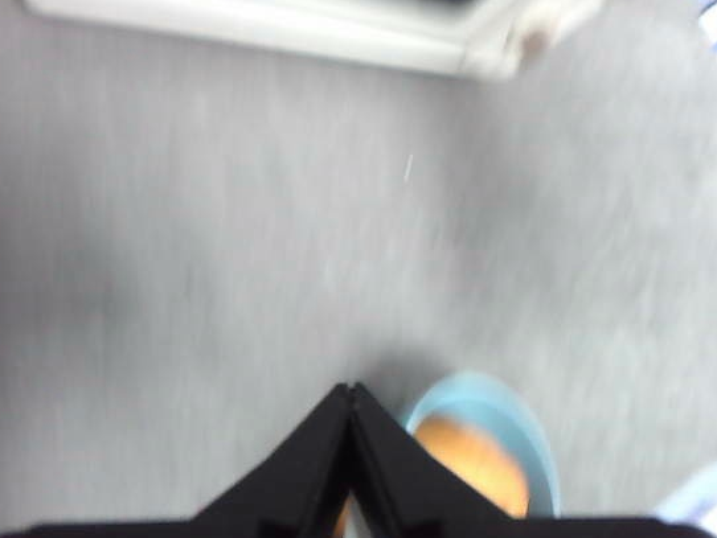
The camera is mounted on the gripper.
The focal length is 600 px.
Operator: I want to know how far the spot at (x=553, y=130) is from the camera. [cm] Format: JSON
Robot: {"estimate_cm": 57.2}
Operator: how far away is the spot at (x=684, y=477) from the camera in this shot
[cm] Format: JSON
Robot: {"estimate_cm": 52.7}
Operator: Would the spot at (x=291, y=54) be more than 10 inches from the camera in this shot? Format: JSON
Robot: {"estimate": true}
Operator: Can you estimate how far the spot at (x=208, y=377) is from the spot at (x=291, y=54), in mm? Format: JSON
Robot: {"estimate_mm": 230}
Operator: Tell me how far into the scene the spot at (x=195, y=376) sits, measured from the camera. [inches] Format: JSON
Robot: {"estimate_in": 12.3}
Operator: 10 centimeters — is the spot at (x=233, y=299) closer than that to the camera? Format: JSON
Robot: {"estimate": false}
